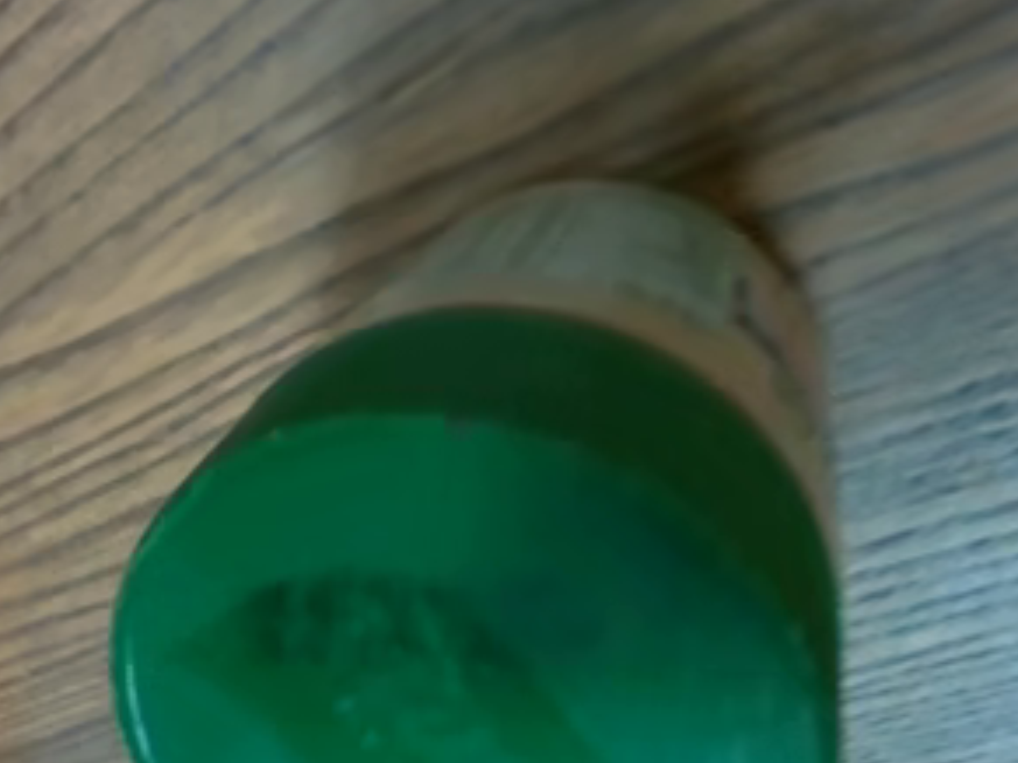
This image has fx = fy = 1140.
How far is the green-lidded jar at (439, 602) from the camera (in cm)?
9.7
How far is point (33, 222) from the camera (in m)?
0.187
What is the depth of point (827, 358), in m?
0.163
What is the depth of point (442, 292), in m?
0.113
